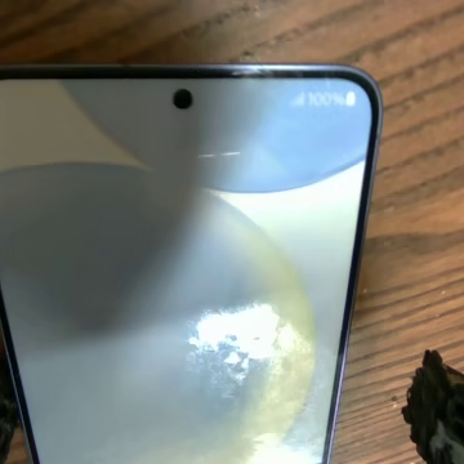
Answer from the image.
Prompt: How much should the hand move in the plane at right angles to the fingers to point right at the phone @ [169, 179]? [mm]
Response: left by 8 mm, then up by 47 mm

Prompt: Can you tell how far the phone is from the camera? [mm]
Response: 78 mm

